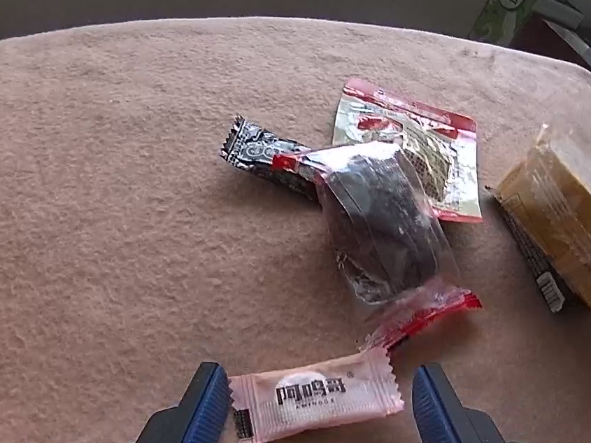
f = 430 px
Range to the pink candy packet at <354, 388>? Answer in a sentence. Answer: The estimated depth of the pink candy packet at <354, 388> from the camera is 12.5 cm.
